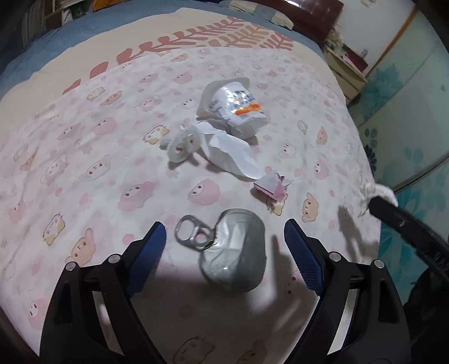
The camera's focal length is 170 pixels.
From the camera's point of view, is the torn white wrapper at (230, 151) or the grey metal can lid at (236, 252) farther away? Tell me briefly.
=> Looks like the torn white wrapper.
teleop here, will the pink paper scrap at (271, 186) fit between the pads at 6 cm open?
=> Yes
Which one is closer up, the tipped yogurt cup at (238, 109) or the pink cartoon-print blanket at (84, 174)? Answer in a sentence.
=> The closer one is the pink cartoon-print blanket.
